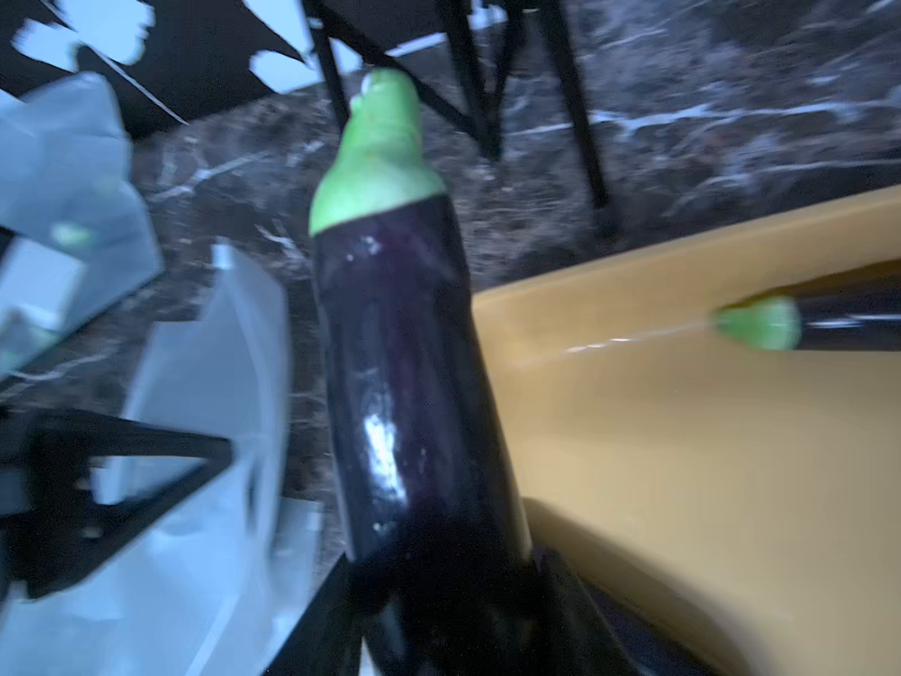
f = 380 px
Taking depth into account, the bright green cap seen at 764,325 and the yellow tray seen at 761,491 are 8.6 centimeters apart.
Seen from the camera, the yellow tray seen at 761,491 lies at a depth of 21.0 centimeters.
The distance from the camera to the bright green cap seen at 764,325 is 20.9 centimeters.
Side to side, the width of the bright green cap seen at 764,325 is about 2.5 centimeters.
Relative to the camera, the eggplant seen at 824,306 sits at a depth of 19.5 centimeters.
